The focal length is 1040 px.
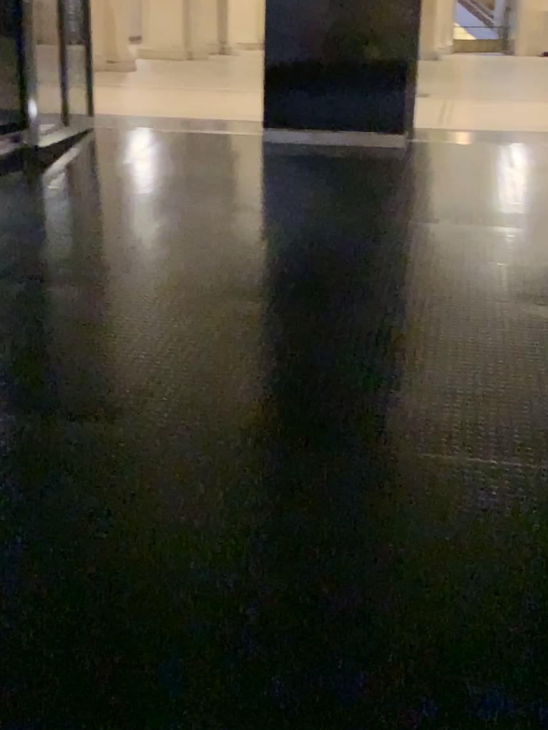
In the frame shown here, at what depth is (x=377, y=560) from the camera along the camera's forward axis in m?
2.39

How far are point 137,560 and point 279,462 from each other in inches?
23.3

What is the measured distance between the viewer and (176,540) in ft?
8.11

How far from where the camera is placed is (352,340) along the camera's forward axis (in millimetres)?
3653

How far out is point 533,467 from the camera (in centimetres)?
280

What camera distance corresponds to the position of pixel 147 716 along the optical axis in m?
1.93

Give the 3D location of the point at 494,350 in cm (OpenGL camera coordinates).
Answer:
(76, 5, -356)

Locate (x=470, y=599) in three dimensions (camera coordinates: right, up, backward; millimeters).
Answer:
(417, -497, -2247)

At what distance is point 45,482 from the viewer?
2736mm

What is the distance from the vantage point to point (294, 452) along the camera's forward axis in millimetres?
2907

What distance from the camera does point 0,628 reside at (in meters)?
2.16

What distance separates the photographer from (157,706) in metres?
1.96

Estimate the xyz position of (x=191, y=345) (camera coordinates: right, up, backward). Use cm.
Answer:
(-28, 7, -359)
